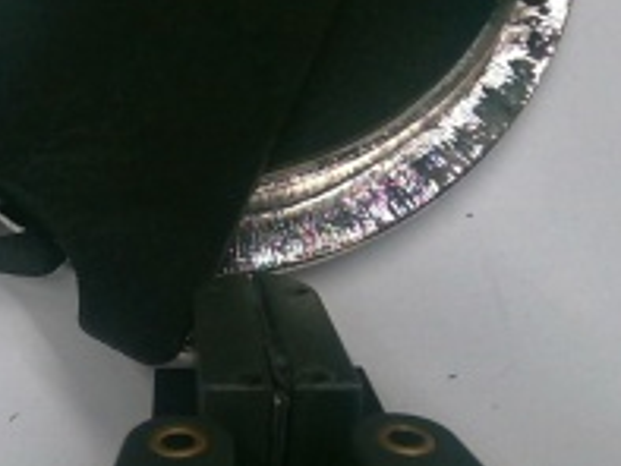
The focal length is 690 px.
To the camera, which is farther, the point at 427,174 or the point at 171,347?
the point at 427,174

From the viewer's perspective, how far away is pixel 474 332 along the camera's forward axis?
12.6 centimetres

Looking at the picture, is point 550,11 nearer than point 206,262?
No

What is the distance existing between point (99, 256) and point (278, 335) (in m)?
0.030

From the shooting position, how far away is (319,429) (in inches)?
2.91

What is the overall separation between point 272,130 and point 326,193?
0.015 metres

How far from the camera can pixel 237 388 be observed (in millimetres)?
73

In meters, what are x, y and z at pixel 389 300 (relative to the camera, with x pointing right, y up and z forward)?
(0.013, -0.012, 0.125)

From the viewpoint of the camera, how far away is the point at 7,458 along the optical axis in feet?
0.320

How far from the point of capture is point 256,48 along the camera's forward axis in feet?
0.455

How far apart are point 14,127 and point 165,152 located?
33 millimetres

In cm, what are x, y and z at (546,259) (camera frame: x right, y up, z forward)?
(4.3, -0.5, 13.6)

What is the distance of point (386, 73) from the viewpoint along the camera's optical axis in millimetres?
143

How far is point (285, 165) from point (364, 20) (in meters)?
0.040

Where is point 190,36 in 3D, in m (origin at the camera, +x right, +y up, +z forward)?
(-0.024, 0.039, 0.137)

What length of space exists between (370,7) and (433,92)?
2.4 centimetres

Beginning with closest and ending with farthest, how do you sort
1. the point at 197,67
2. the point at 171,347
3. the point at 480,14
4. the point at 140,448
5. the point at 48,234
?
the point at 140,448 → the point at 171,347 → the point at 48,234 → the point at 197,67 → the point at 480,14

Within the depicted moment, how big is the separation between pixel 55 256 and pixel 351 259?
0.173 ft

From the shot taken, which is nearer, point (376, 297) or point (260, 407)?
point (260, 407)

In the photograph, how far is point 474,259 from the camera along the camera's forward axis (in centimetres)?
13.3

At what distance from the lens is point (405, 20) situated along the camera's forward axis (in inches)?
5.90

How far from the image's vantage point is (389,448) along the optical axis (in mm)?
69

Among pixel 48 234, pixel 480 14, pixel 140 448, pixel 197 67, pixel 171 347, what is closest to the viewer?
pixel 140 448
